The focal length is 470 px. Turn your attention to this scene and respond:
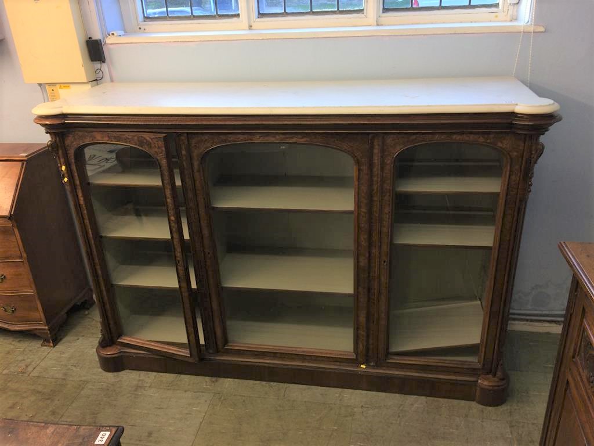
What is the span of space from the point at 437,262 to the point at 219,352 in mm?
1049

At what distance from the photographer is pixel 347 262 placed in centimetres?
204

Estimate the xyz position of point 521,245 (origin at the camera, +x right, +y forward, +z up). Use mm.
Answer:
(1086, 2279, -111)

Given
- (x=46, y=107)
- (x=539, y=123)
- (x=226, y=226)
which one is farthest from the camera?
(x=226, y=226)

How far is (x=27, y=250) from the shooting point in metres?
2.24

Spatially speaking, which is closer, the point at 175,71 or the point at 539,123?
the point at 539,123

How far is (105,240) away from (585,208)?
2.16m

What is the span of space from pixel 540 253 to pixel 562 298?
0.94ft

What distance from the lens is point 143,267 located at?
220 cm

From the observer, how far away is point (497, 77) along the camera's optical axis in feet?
6.46

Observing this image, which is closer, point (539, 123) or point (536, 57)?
point (539, 123)

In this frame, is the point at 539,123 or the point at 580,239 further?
the point at 580,239

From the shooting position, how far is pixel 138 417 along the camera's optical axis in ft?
6.61

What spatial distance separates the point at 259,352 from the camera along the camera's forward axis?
2.11 m

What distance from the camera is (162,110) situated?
1.65 meters

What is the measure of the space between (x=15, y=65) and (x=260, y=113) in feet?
4.91

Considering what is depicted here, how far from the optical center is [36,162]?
7.44ft

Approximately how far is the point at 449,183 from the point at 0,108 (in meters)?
2.24

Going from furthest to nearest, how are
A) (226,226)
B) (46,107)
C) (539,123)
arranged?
(226,226), (46,107), (539,123)

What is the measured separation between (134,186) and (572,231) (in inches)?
77.9

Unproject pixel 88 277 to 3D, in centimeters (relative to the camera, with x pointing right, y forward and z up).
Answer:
(-122, 275, -32)

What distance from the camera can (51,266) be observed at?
243 cm

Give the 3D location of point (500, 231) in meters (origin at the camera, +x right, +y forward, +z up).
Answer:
(0.73, 1.69, -0.03)
